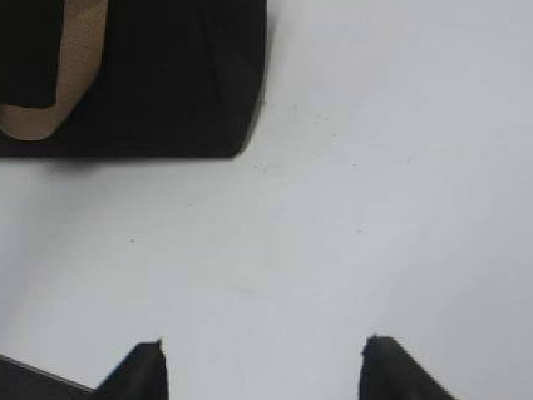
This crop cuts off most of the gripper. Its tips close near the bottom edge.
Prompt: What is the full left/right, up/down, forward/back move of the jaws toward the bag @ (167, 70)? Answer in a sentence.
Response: From the current fingertip position, the bag @ (167, 70) is reached by moving 5.3cm left, 2.4cm up and 28.8cm forward.

